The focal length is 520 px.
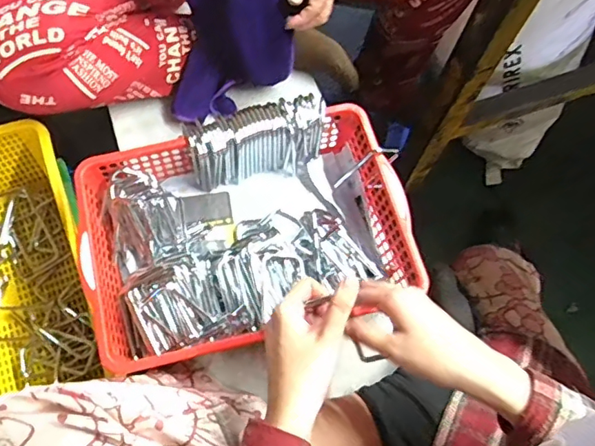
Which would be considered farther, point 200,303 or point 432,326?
point 200,303

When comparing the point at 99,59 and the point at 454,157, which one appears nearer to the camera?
the point at 99,59

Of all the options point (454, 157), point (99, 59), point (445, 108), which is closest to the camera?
point (99, 59)

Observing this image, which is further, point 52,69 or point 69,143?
point 69,143

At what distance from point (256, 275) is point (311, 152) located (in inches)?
7.94

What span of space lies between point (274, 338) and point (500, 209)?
910mm

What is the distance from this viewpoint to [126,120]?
735 millimetres

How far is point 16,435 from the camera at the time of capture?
17.86 inches

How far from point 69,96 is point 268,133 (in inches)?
10.07

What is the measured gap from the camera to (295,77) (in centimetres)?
76.8

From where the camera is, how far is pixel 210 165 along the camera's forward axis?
25.21 inches

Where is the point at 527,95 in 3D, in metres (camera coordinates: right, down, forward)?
(0.450, -0.251, 1.092)

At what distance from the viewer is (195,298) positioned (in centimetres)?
58.6

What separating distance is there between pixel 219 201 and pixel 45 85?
0.850 feet

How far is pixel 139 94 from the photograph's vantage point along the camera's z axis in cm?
70.6

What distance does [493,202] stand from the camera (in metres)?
1.236

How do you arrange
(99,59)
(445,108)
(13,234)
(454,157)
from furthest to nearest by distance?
1. (454,157)
2. (445,108)
3. (13,234)
4. (99,59)

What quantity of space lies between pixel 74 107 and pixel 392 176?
40.8cm

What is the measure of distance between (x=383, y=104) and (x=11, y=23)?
0.666 metres

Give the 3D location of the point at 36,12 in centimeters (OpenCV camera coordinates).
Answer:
(-30.4, -24.6, 59.1)

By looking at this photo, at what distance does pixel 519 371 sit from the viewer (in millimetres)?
431

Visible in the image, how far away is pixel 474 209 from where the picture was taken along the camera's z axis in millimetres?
1194

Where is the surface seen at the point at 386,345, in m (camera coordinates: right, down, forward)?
(0.073, 0.102, 0.443)
